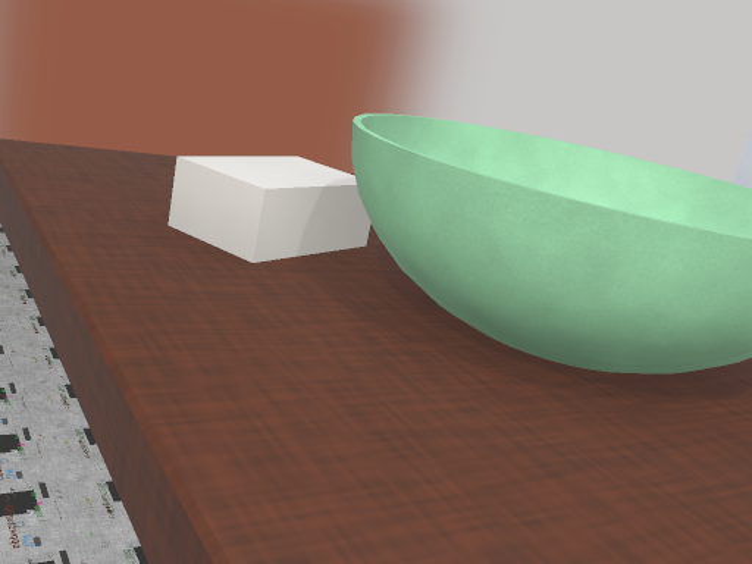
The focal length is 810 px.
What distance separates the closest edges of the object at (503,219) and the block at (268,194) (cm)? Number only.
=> 2
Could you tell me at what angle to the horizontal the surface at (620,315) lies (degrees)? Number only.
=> 56
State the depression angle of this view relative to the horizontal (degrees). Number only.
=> 17
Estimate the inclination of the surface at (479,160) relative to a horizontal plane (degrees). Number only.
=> 69
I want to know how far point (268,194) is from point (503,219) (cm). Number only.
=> 12
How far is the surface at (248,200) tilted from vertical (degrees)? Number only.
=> 0
